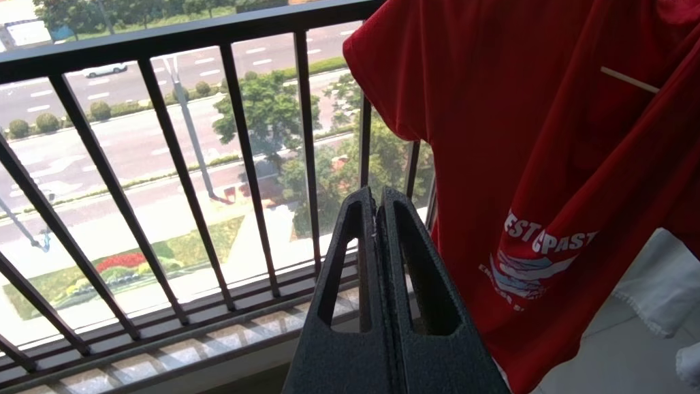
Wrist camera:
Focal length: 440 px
**Less than 210 cm from the camera: is that where the point at (165, 260) is? True or false?**
True

**What's the depth of the point at (139, 205) in this frame (cm)?**
The depth of the point at (139, 205) is 87.3 cm.

**Is the point at (479, 152) located more distant from the camera compared to the point at (120, 332)? True or false?**
False

**checking depth order, the point at (235, 13) or the point at (404, 101) nearer the camera?**
Comparing the point at (235, 13) with the point at (404, 101), the nearer to the camera is the point at (404, 101).

**From this vantage point, how far off is the point at (135, 277) (cm)?**
As far as I can tell, the point at (135, 277) is 99.8 cm from the camera.

**So how far is the point at (120, 332) from the point at (479, 152) (cm)?**
Measured point to point, the point at (120, 332) and the point at (479, 152) are 102.7 cm apart.

